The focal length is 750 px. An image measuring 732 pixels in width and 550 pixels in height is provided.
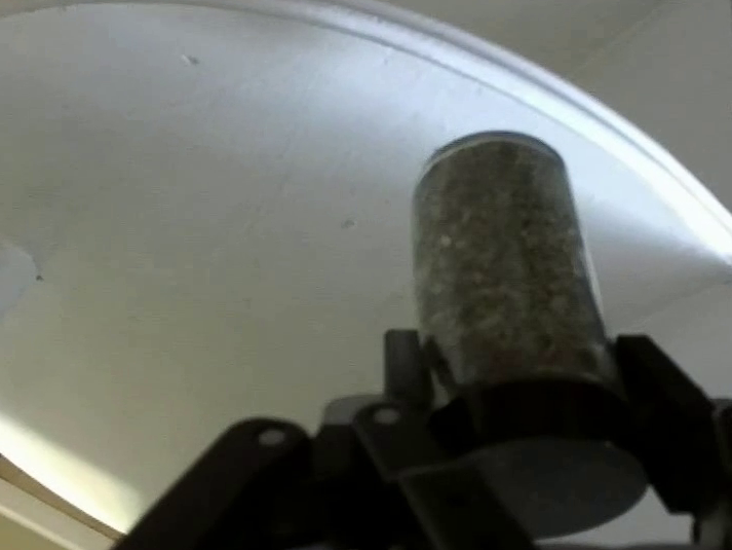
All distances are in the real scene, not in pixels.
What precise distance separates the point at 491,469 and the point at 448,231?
0.061 m

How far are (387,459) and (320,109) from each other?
0.187 m

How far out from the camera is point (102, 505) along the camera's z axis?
2.024 feet

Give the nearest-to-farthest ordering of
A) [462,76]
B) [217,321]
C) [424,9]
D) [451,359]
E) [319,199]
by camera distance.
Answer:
[451,359]
[462,76]
[319,199]
[217,321]
[424,9]

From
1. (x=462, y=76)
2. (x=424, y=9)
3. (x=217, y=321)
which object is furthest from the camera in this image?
(x=424, y=9)

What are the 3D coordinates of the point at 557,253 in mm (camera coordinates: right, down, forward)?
(44, -5, 171)

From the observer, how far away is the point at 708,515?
0.373 ft

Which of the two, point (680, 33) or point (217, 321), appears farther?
point (680, 33)

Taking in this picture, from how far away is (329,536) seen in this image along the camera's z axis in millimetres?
118

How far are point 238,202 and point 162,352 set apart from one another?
14.1 centimetres

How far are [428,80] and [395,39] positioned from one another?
0.68 inches

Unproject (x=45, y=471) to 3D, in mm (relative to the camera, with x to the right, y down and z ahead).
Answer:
(-252, 155, 594)

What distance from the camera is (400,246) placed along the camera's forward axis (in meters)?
0.313

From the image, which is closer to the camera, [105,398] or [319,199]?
[319,199]

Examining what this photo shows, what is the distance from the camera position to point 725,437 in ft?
0.386

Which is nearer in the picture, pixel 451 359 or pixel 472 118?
pixel 451 359

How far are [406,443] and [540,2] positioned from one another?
1.478 ft

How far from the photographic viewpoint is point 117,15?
270mm

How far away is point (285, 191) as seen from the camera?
30.9 cm

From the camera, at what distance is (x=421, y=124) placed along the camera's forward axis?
26.7cm

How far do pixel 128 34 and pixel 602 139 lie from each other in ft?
0.561

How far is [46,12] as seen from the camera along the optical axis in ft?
0.911

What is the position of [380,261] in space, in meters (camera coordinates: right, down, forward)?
(0.006, -0.006, 0.322)
